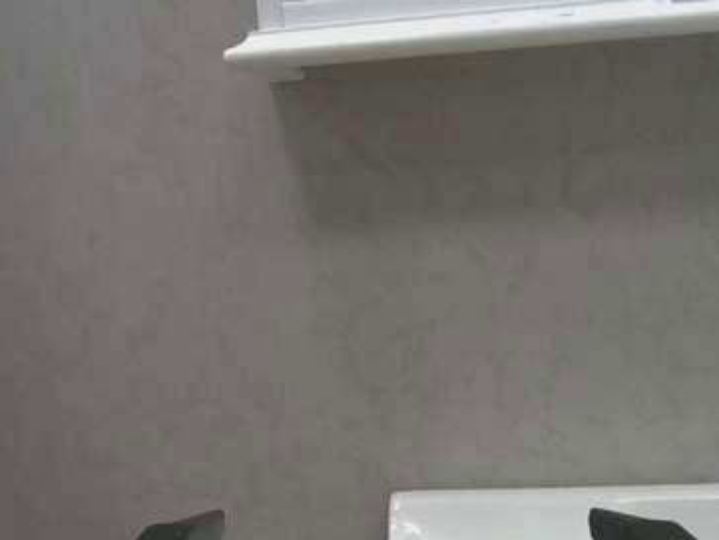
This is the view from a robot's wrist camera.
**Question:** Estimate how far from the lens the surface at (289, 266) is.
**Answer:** Roughly 691 millimetres

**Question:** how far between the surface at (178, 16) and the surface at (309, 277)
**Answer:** Roughly 242 millimetres

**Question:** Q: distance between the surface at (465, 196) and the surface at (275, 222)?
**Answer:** Roughly 163 millimetres

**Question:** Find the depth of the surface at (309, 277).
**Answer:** Roughly 690 millimetres

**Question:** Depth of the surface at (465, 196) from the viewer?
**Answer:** Roughly 663 millimetres

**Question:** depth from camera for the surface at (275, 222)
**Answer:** Roughly 687 millimetres

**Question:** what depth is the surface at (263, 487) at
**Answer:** Roughly 727 millimetres

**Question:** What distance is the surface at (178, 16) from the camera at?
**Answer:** Roughly 674 millimetres

